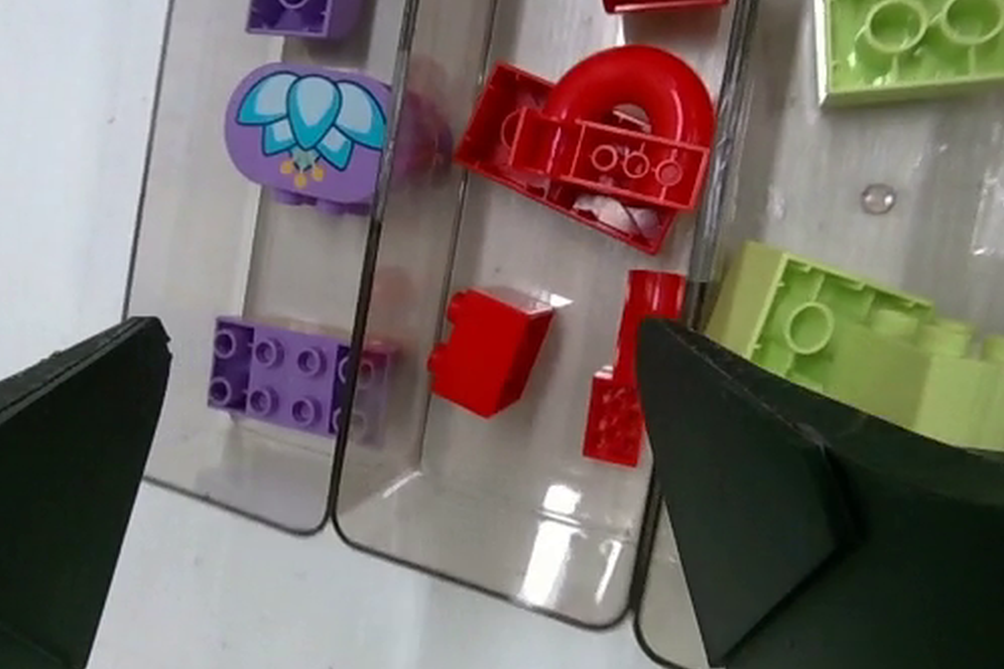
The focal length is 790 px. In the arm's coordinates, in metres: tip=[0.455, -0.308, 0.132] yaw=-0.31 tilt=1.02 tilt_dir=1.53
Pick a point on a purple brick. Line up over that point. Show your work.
Purple brick: pixel (289, 369)
Going straight down, the gripper lands at: (509, 326)
Offset right in the image ≈ -0.078 m
Offset up in the image ≈ -0.015 m
Image right, in the arm's axes = (cos(yaw), sin(yaw)) = (cos(-0.31), sin(-0.31)) = (0.952, -0.305)
Image up, in the arm's axes = (-sin(yaw), cos(yaw)) = (0.305, 0.952)
Move = offset right * image right + offset up * image up = -0.078 * (0.952, -0.305) + (-0.015) * (0.305, 0.952) = (-0.079, 0.010) m
Target = tip + move = (0.455, -0.308) + (-0.079, 0.010) = (0.376, -0.298) m
Distance to move = sqrt((-0.079)^2 + 0.010^2) = 0.080 m
Lined up before the move (within 0.02 m)? 0.080 >= 0.02, so no
